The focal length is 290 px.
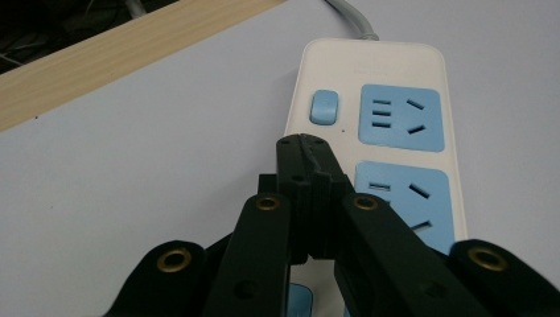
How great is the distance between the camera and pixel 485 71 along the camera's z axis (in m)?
0.174

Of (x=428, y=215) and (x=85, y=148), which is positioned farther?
(x=85, y=148)

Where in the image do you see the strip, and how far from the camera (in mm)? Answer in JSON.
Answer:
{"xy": [388, 73], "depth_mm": 139}

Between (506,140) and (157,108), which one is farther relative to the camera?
(157,108)

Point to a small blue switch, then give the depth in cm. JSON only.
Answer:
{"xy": [324, 106], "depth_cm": 13.0}

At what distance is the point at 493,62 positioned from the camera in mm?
177

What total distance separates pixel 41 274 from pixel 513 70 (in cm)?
27.7

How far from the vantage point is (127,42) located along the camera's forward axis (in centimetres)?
25.1

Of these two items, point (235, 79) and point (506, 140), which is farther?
point (235, 79)

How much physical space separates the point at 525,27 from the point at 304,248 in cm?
22.4

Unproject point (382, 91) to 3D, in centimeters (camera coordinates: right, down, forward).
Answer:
(4.8, -3.1, 13.3)

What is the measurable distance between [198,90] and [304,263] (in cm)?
13.8

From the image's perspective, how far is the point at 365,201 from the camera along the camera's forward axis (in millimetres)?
76

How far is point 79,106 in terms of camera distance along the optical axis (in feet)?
0.608

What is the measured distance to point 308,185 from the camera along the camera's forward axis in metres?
0.079

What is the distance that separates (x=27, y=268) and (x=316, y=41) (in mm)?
181

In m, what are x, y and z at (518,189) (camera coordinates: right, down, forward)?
(0.113, 0.015, 0.135)

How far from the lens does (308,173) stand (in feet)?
0.276

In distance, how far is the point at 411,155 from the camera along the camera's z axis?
116 millimetres
